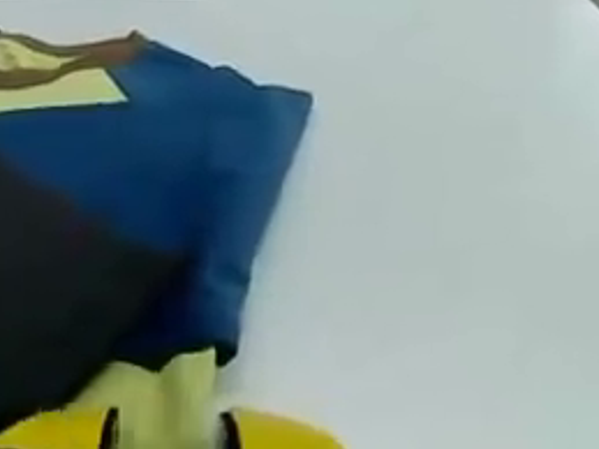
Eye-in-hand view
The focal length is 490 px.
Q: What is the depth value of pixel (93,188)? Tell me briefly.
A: The distance between the lens and pixel (93,188) is 7.1 in.
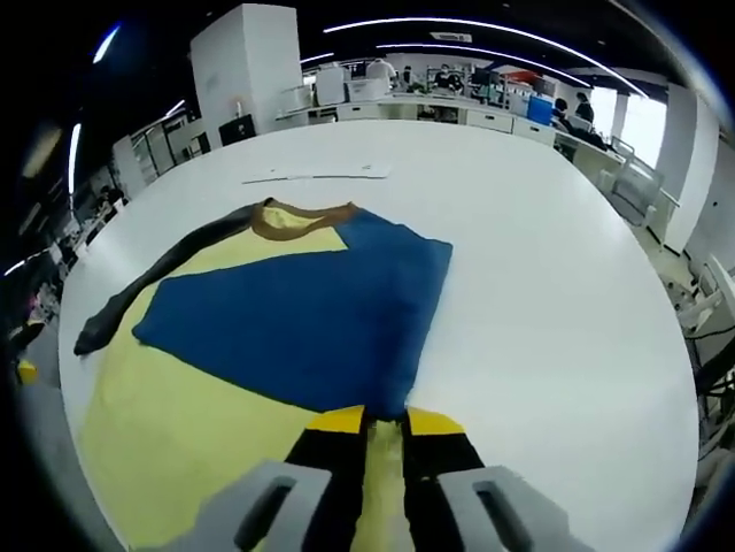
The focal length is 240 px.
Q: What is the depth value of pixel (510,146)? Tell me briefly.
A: The distance between the lens and pixel (510,146) is 20.2 in.
